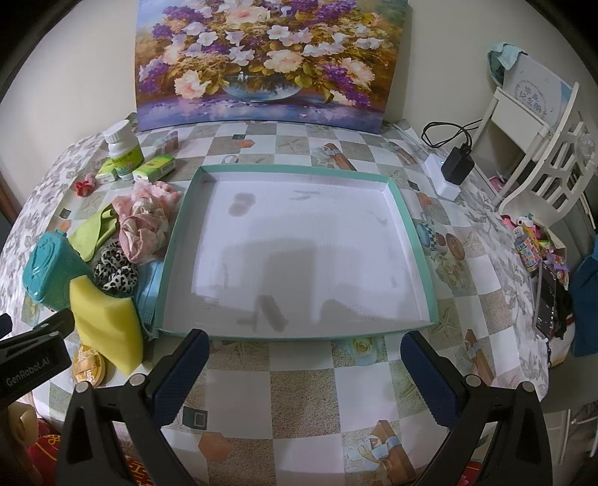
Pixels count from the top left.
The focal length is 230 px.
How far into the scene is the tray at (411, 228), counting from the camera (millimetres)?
283 mm.
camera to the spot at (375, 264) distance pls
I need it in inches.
10.8 in.
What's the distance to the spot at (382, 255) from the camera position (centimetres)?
28.2 cm.
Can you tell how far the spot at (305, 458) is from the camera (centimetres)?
15.3 cm.
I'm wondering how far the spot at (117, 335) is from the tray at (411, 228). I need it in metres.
0.352 m.
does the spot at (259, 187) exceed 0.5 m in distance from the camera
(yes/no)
No.
